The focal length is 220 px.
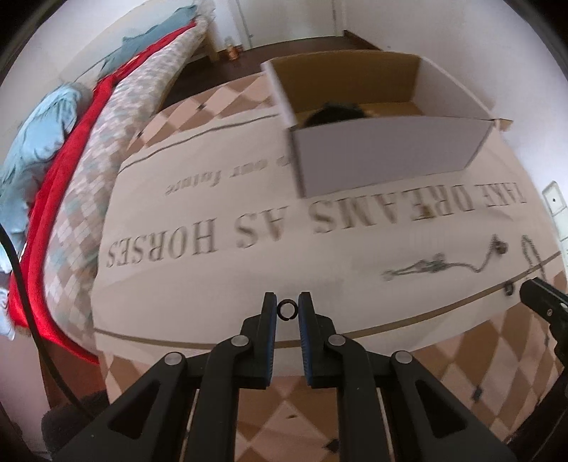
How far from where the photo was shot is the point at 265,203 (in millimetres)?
174

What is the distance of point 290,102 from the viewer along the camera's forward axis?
0.649 feet

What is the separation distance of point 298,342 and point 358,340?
3.9 centimetres

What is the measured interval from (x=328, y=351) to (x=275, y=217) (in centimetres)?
11.5

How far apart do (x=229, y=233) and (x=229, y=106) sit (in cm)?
18.8

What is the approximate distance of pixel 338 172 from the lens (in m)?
0.145

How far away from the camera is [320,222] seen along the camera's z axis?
0.528 ft

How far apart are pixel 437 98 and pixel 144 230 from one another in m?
0.339

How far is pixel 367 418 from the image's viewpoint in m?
0.039

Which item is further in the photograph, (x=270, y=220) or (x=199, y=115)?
(x=199, y=115)

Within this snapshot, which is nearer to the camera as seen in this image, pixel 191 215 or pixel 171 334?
pixel 171 334

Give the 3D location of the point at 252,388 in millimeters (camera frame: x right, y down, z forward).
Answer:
(-11, 51, 63)

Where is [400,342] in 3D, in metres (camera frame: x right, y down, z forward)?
(0.077, 0.068, 0.120)

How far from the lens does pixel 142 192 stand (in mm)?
210

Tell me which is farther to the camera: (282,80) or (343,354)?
(282,80)

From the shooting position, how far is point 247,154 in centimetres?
20.0

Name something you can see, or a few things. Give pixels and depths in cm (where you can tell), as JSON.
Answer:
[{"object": "tabletop", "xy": [220, 284], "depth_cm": 15.4}, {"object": "dark ring", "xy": [287, 310]}]

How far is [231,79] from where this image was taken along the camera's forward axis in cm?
114.3
